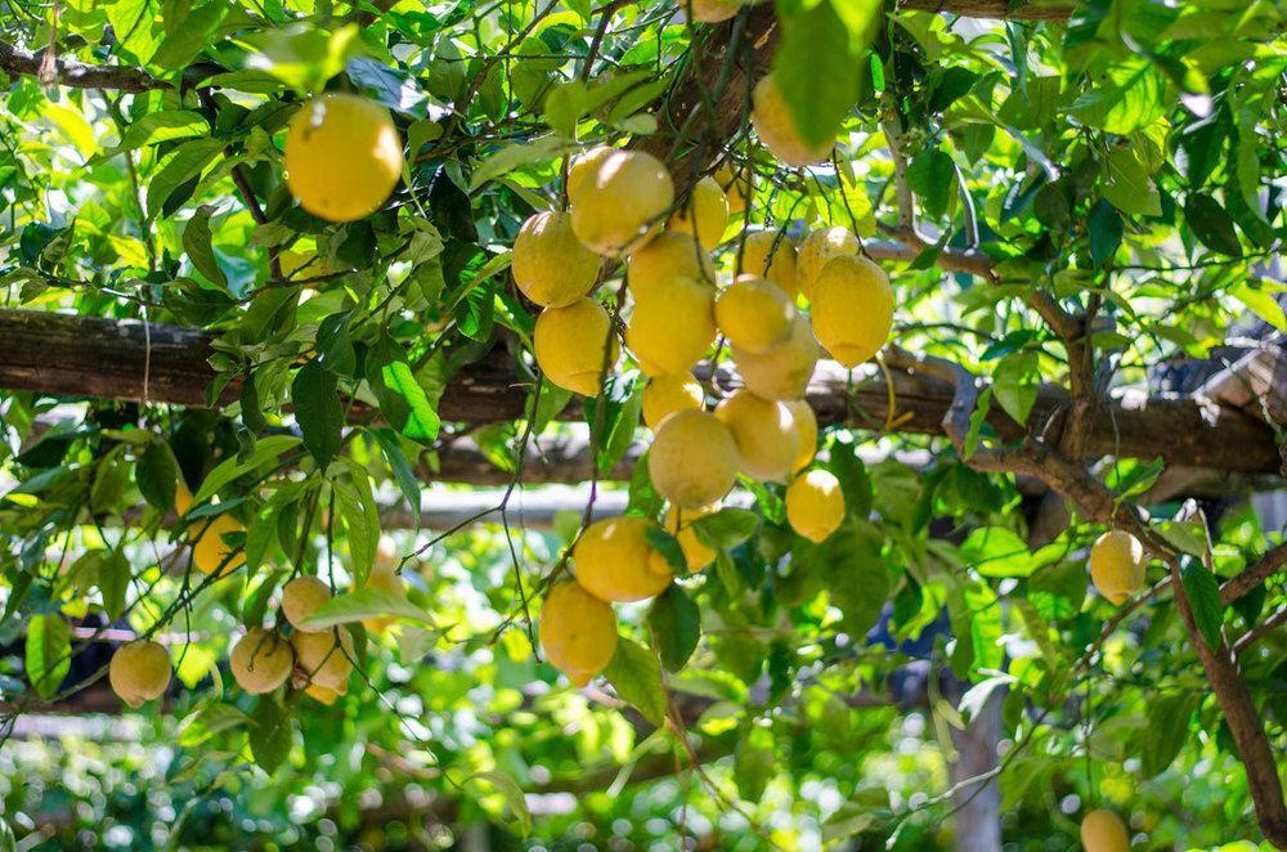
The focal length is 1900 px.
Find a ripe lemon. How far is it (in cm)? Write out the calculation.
Location: (342, 157)
Opposite edges: (341, 94), (342, 220)
Size in pixels = √((342 − 341)² + (220 − 94)²) = 126 px
True size ≈ 7.7 cm
Depth = focal length × true size / size in pixels = 1900 × 7.7 / 126 = 116.1 cm
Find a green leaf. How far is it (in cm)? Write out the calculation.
Location: (366, 609)
Opposite edges: (304, 619), (431, 615)
Size in pixels = √((431 − 304)² + (619 − 615)²) = 127 px
True size ≈ 8.6 cm
Depth = focal length × true size / size in pixels = 1900 × 8.6 / 127 = 128.7 cm
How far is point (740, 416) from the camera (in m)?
1.211
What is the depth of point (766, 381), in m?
1.187
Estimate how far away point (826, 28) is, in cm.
97.3
